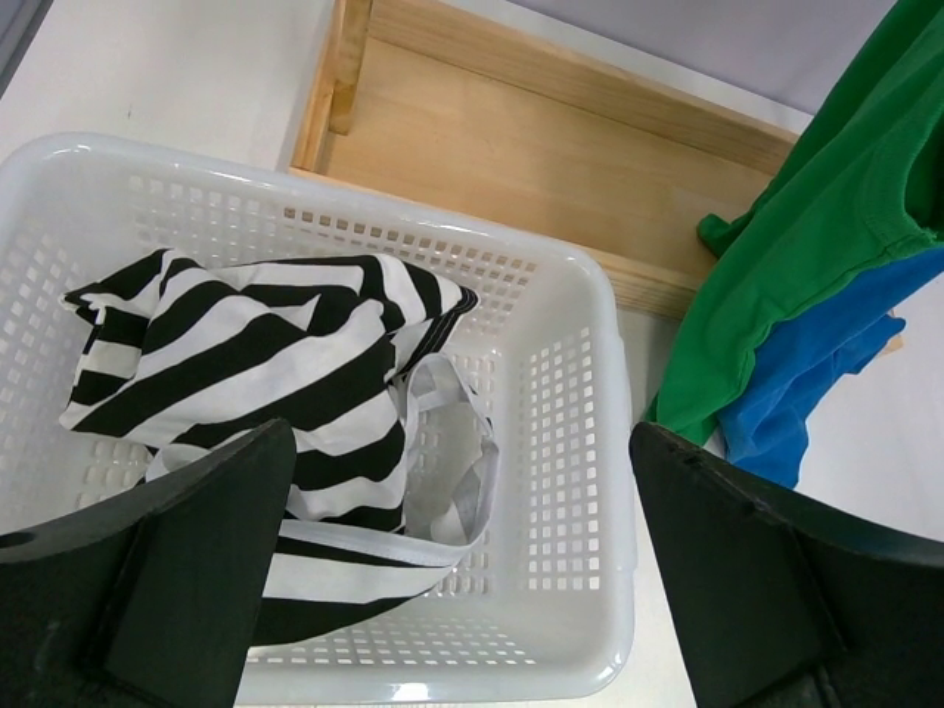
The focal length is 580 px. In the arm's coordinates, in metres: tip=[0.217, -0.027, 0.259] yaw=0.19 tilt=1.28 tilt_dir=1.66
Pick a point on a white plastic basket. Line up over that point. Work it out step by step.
White plastic basket: pixel (590, 310)
Going straight down, the gripper lands at: (372, 512)
Error right in the picture ≈ 0.134 m
Error up in the picture ≈ 0.138 m
Picture right, in the arm's axes = (cos(yaw), sin(yaw)) = (cos(0.19), sin(0.19)) = (0.982, 0.189)
Picture up, in the arm's axes = (-sin(yaw), cos(yaw)) = (-0.189, 0.982)
Move = error right × picture right + error up × picture up = 0.134 × (0.982, 0.189) + 0.138 × (-0.189, 0.982) = (0.106, 0.161) m
New position = tip + move = (0.217, -0.027) + (0.106, 0.161) = (0.323, 0.134) m
Length of the move = √(0.106² + 0.161²) = 0.193 m
Lined up already (within 0.02 m)? 0.193 ≥ 0.02, so no
